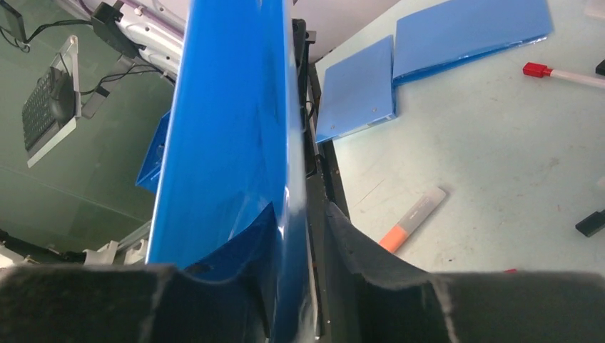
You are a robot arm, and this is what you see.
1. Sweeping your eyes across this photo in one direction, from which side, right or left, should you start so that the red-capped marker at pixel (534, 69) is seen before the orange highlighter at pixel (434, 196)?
right
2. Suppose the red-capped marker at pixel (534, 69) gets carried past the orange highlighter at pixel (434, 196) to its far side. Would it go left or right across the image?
left
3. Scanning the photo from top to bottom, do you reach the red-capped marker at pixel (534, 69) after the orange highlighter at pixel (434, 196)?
no
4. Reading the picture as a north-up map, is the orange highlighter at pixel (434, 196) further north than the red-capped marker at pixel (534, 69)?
no
